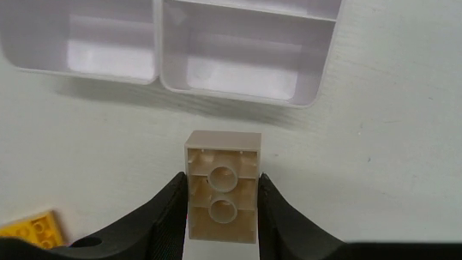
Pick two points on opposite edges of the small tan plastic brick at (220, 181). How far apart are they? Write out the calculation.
Physical size ≈ 4.9 cm
Edges: (218, 240), (223, 132)
Apparent size = sqrt((223 - 218)^2 + (240 - 132)^2) = 108 px
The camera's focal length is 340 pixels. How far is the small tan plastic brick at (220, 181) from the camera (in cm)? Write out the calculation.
Distance from the camera = focal length * physical size / apparent size = 340 * 4.9 / 108 = 15.4 cm
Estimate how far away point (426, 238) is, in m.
0.287
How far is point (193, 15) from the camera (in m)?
0.201
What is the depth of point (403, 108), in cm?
27.1
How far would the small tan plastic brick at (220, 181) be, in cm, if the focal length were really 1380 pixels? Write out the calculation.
Distance from the camera = focal length * physical size / apparent size = 1380 * 4.9 / 108 = 62.6 cm
